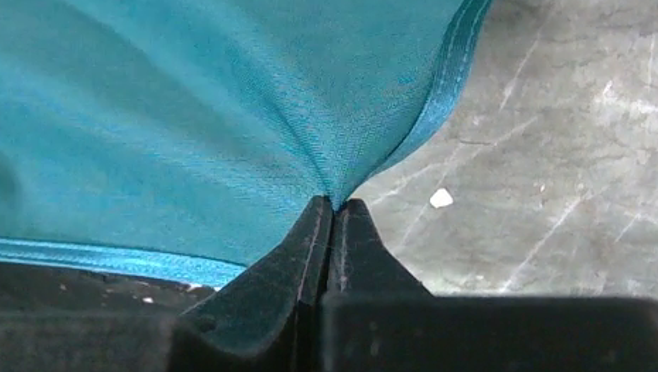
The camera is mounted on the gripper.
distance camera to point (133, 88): 23.7 cm.
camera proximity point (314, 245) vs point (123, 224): Point (314, 245).
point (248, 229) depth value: 23.3 cm.
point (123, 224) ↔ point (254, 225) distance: 5.7 cm.
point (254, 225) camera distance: 23.1 cm.
